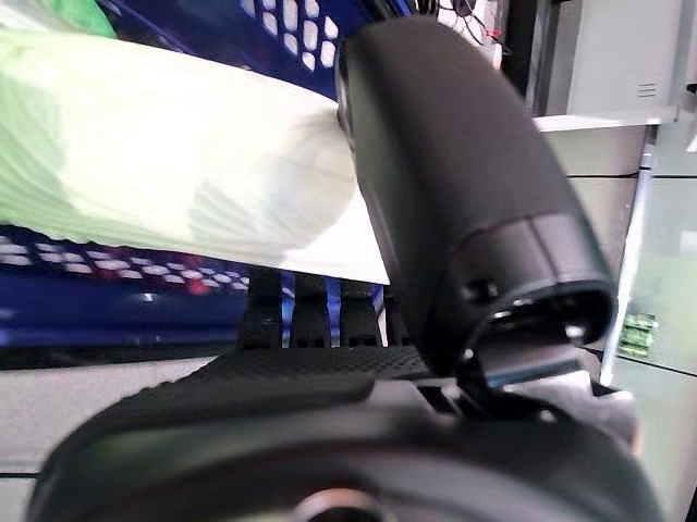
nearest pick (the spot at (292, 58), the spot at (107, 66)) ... spot at (107, 66)
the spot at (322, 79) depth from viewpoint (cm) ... 35.3
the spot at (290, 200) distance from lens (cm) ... 11.3
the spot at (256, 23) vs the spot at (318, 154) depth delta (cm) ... 18.9
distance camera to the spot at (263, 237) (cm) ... 11.8
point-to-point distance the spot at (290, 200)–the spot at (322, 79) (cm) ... 29.3
